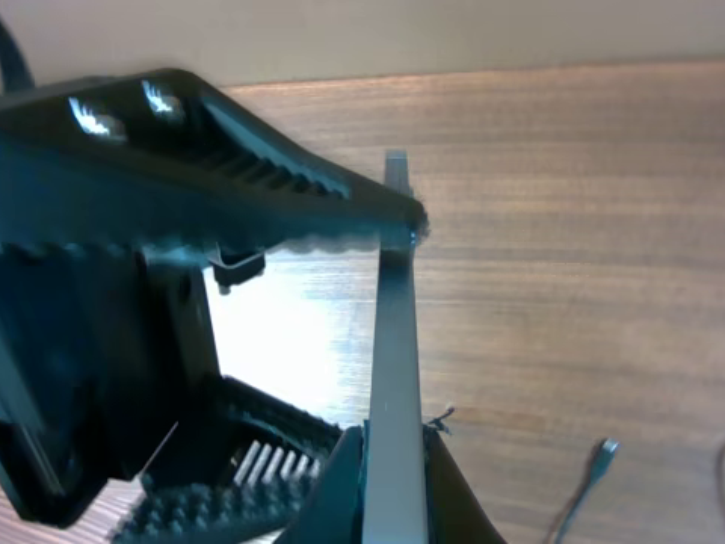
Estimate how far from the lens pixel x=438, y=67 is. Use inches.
It's roughly 22.5 in from the lens.

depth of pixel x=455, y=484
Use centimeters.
About 6.8 cm from the camera.

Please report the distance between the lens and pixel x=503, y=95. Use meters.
Roughly 0.542 m.

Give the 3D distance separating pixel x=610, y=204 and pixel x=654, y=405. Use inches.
That's roughly 7.5 in.

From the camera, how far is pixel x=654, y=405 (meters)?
Somewhere near 0.397 m.

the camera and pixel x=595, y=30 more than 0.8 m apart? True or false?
false

